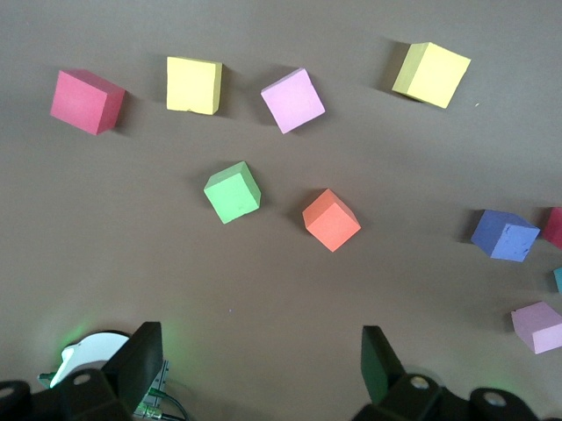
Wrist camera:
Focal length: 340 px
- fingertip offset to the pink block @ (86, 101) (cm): left 24, up 18, forward 28
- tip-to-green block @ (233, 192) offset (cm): left 6, up 6, forward 33
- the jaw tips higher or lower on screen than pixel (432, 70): lower
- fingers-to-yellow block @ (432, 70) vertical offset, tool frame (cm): up 22
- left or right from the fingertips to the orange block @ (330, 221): right
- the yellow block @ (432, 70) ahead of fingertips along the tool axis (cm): 28
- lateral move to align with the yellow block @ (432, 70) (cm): right 20
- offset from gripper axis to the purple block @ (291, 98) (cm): right 2, up 19
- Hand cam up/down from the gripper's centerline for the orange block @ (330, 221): up
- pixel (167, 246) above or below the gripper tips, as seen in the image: above
